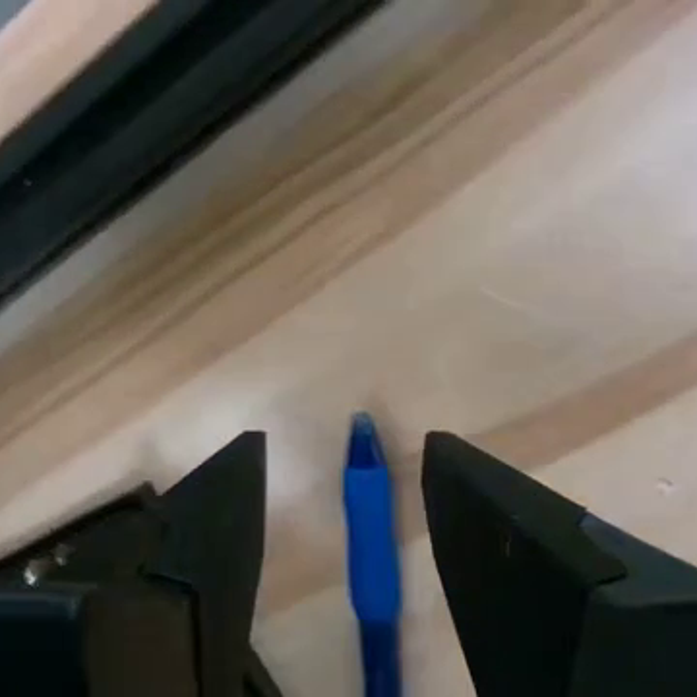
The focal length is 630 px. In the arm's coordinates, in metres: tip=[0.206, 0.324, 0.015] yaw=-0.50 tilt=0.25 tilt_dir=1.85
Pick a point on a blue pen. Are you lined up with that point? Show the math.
Blue pen: pixel (366, 552)
Going straight down, the gripper lands at: (366, 427)
Gap right in the picture ≈ 0.001 m
Gap up in the picture ≈ -0.025 m
Picture right, in the arm's axes = (cos(yaw), sin(yaw)) = (cos(-0.50), sin(-0.50)) = (0.878, -0.479)
Picture up, in the arm's axes = (-sin(yaw), cos(yaw)) = (0.479, 0.878)
Move = gap right × picture right + gap up × picture up = 0.001 × (0.878, -0.479) + (-0.025) × (0.479, 0.878) = (-0.011, -0.022) m
New position = tip + move = (0.206, 0.324) + (-0.011, -0.022) = (0.195, 0.302) m
Length of the move = √((-0.011)² + (-0.022)²) = 0.025 m
Lined up (within 0.02 m)? 0.025 ≥ 0.02, so no
